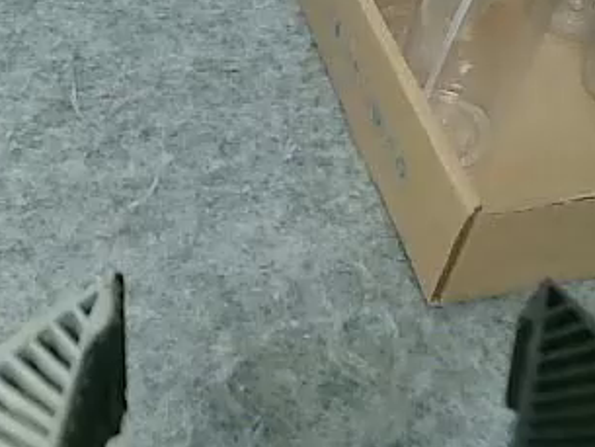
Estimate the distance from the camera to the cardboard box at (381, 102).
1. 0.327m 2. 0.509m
1. 0.327m
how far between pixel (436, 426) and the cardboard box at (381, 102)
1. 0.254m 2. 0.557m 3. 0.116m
3. 0.116m
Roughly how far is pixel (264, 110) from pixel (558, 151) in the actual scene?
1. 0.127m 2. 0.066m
1. 0.127m
